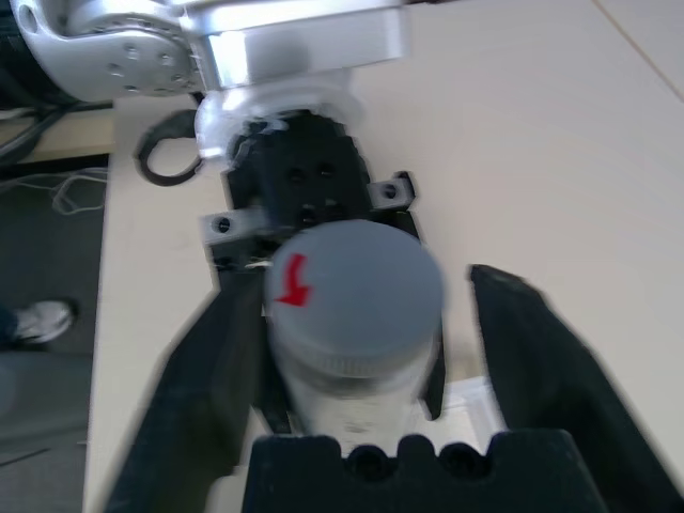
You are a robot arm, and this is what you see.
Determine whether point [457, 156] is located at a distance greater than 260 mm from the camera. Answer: yes
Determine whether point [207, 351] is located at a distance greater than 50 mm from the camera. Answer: yes
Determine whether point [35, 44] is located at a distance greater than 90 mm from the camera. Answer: yes
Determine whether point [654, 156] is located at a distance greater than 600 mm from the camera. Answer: no
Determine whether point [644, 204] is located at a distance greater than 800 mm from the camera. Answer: no
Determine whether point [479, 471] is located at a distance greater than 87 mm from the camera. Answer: no
